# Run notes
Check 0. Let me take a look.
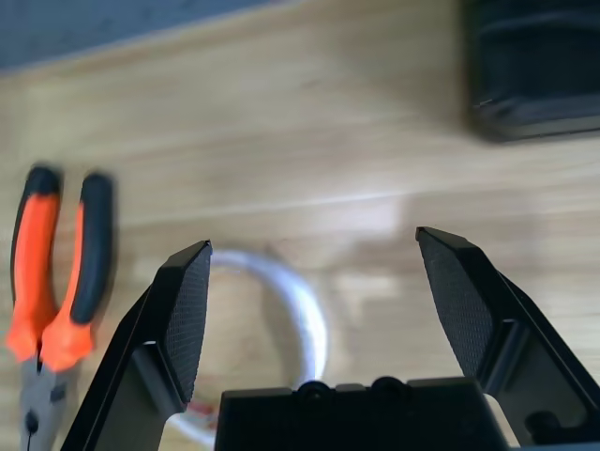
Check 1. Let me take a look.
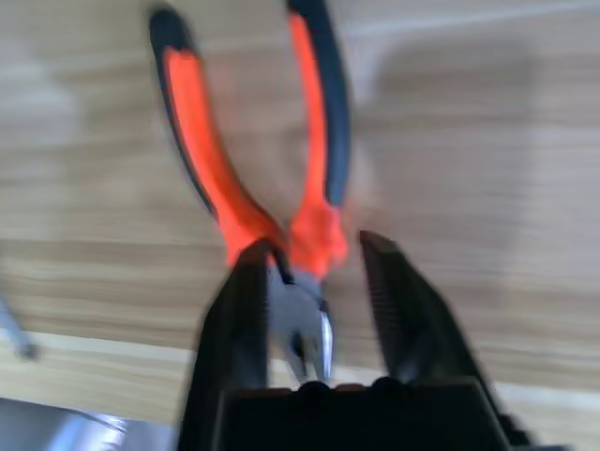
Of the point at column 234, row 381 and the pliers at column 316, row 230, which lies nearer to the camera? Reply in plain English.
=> From the camera's viewpoint, the closer of the point at column 234, row 381 and the pliers at column 316, row 230 is the point at column 234, row 381.
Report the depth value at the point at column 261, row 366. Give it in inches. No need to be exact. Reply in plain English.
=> The camera's distance to the point at column 261, row 366 comes out to 4 inches.
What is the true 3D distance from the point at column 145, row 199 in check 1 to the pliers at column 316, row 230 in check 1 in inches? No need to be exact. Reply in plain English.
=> The point at column 145, row 199 in check 1 and the pliers at column 316, row 230 in check 1 sit about 3 inches from each other.
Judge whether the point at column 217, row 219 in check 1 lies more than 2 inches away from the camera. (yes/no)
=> Yes
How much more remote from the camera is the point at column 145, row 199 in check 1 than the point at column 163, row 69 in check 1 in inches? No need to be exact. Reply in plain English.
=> The depth of the point at column 145, row 199 in check 1 exceeds that of the point at column 163, row 69 in check 1 by 1 inch.
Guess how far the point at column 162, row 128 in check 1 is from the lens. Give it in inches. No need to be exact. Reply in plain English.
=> Measured from the camera, the point at column 162, row 128 in check 1 is 6 inches away.
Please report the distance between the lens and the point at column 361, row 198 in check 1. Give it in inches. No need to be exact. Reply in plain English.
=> By my estimate, the point at column 361, row 198 in check 1 is 6 inches from the camera.
